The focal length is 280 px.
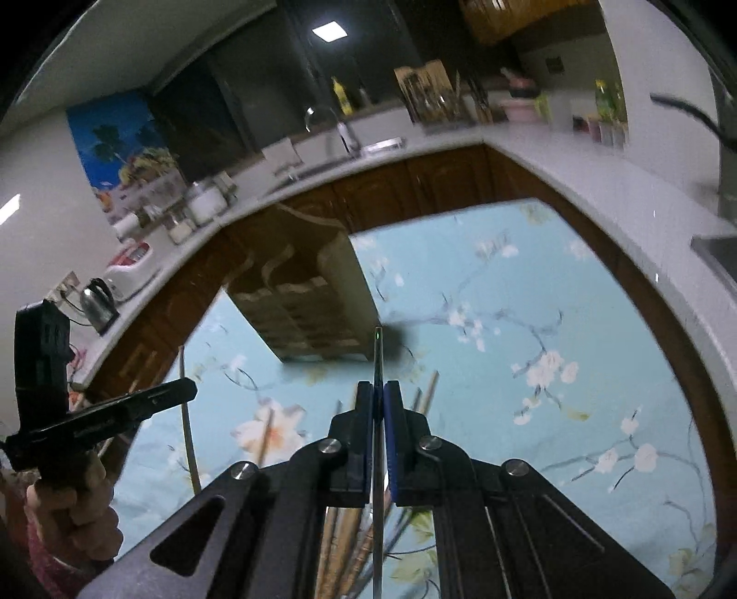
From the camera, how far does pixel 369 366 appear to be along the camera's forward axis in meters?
0.324

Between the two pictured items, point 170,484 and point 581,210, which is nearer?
point 170,484

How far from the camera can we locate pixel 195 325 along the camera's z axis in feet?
3.862

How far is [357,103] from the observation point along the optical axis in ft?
4.563

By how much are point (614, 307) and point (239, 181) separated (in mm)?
2203

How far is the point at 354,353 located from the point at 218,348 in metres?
0.296

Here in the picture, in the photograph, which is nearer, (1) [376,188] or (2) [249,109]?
(1) [376,188]

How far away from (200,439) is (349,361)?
0.242 meters

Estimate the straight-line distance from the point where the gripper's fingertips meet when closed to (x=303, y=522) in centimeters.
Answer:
8.3

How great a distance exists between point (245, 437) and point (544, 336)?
363mm

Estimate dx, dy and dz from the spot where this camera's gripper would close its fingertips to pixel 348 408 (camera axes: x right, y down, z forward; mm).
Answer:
(-29, 61, 160)

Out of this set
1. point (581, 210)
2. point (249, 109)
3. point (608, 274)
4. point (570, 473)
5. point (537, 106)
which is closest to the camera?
point (570, 473)

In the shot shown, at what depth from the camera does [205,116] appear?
4.999 ft

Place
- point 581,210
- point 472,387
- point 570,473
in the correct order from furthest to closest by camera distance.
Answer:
point 581,210, point 472,387, point 570,473

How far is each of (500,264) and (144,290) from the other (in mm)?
1378

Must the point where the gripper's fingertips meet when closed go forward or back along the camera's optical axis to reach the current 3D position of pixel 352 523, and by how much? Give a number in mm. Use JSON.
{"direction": "forward", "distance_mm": 63}

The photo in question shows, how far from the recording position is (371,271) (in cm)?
47.8

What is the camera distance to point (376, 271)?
47.3cm

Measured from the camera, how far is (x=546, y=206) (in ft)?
1.511

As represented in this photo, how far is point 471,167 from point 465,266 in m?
0.923

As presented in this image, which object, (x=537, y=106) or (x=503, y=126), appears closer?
(x=537, y=106)

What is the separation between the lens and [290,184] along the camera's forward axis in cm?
140.7

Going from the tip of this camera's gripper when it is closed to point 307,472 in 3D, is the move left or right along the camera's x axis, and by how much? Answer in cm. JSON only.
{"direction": "left", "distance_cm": 1.9}

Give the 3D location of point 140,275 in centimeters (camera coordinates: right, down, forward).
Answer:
(-109.2, -19.0, 97.8)

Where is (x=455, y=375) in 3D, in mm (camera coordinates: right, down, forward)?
(82, 60, 274)

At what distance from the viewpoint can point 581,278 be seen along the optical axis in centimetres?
30.1

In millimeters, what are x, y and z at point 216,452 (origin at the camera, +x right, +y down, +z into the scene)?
(-201, 173, 290)
